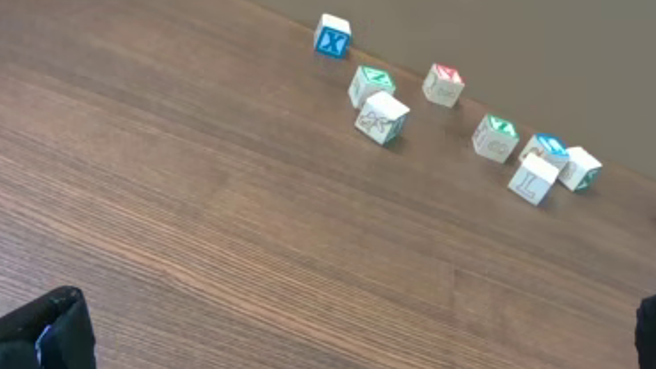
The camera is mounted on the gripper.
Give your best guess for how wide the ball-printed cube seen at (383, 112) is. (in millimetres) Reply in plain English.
Edge to edge, the ball-printed cube seen at (383, 112) spans 37 mm.
